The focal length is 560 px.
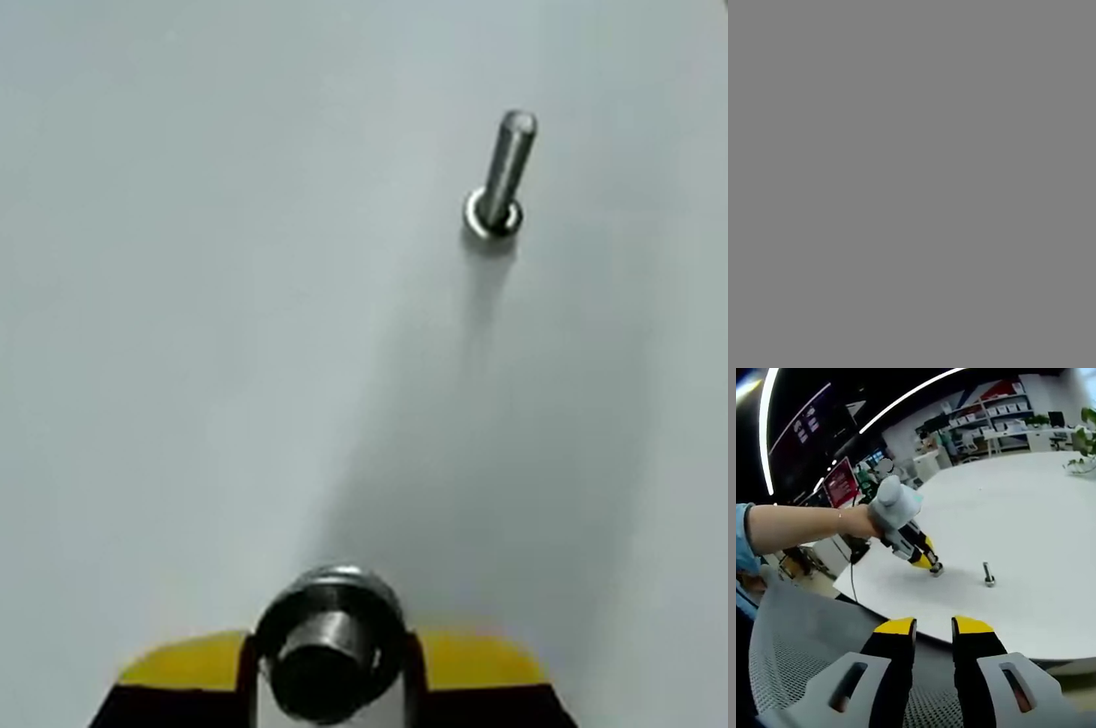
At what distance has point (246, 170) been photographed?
20.1 cm

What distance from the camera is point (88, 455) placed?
0.571ft

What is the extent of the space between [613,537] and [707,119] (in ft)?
0.632

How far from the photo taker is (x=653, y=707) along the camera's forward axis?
145 mm

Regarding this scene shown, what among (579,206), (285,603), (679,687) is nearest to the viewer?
(285,603)

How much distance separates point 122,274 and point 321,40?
0.136 meters

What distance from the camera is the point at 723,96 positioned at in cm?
21.0

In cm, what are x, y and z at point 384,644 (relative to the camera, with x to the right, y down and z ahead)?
(0.6, 6.3, 11.5)

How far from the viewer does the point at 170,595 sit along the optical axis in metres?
0.161

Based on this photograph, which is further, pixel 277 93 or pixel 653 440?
pixel 277 93

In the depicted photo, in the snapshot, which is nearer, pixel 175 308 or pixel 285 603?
pixel 285 603

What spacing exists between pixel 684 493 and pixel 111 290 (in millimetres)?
217

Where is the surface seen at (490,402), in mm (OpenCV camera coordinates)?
(40, 12, 175)

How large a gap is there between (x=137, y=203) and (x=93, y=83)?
8.7 cm

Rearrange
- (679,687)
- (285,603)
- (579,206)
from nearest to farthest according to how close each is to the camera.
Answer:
(285,603) → (679,687) → (579,206)

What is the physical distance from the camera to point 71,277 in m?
0.192

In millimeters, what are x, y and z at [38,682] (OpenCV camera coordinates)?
(-116, 115, 152)

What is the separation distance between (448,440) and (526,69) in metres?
0.164

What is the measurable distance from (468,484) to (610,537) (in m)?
0.051

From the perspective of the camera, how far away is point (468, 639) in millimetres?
95

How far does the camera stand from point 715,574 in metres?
0.156

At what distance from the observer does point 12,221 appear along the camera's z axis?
0.202 m
